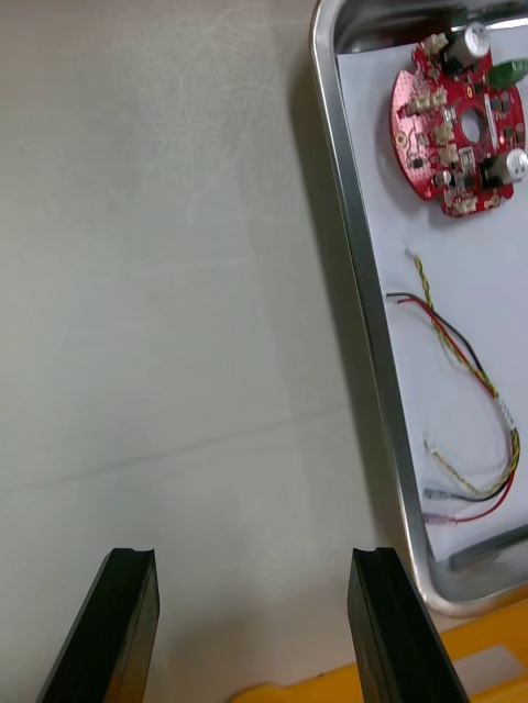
| lens-to-table at 165,275 distance | 220 millimeters |
| point 293,143 z-depth | 225 millimeters |
| measured depth of point 43,225 | 207 millimeters |
| spatial distance point 43,225 to the table at 165,275 | 62 millimeters |
| Euclidean point 114,388–point 363,503 | 161 millimeters |
| point 114,388 distance to camera | 224 millimeters |
